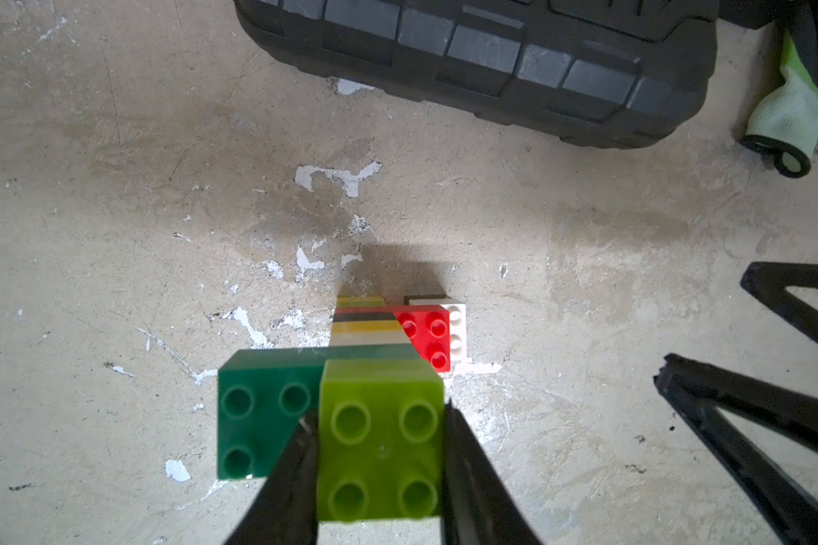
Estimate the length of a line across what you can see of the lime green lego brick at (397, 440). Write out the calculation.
Physical span ≈ 2.9 cm
Opposite edges: (320, 438), (442, 442)
Span in the image = √((442 - 320)² + (442 - 438)²) = 122 px
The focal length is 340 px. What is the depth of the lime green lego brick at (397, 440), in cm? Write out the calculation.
Distance from the camera = focal length × physical span / span in the image = 340 × 2.9 / 122 = 8.1 cm
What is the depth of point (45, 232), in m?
0.22
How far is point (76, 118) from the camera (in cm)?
22.4
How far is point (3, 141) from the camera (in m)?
0.22
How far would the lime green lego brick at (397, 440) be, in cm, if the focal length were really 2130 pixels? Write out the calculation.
Distance from the camera = focal length × physical span / span in the image = 2130 × 2.9 / 122 = 50.6 cm
